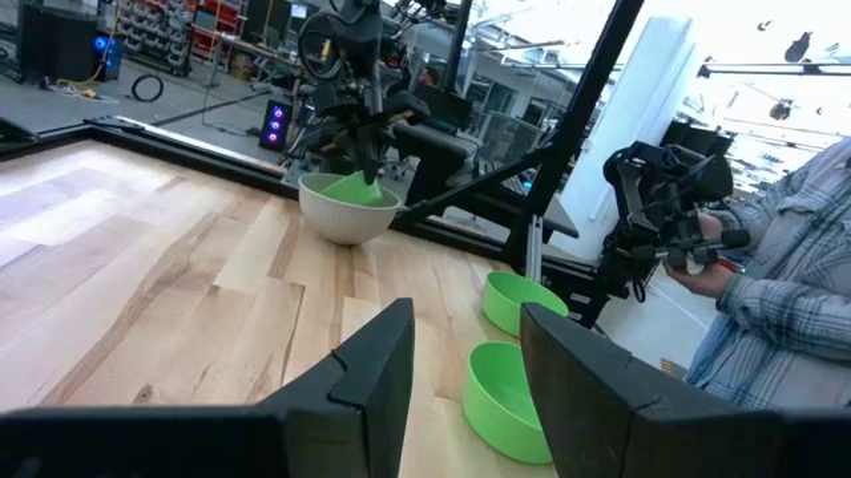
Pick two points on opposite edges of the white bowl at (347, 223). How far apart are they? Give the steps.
Physical size ≈ 12.7 cm
Opposite edges: (299, 198), (390, 224)
Size in the image = √((390 − 299)² + (224 − 198)²) = 95 px
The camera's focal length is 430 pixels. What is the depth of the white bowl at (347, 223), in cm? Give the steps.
Distance from the camera = focal length × physical size ÷ size in the image = 430 × 12.7 ÷ 95 = 57.5 cm
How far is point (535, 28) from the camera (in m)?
3.960
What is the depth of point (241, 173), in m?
0.694
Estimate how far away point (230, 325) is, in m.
0.382
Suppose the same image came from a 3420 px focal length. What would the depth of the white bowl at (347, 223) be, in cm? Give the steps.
Distance from the camera = focal length × physical size ÷ size in the image = 3420 × 12.7 ÷ 95 = 457.2 cm
